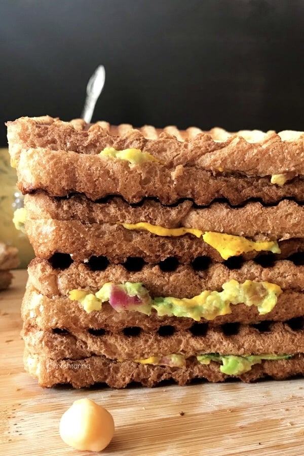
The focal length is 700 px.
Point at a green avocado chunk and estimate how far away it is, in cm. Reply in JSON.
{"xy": [237, 361], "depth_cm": 20.1}
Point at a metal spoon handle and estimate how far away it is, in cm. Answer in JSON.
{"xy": [93, 92], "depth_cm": 31.0}
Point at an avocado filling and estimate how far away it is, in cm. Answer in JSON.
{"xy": [183, 305], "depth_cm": 19.3}
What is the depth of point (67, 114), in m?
0.33
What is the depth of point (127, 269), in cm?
19.6
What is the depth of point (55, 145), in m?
0.19
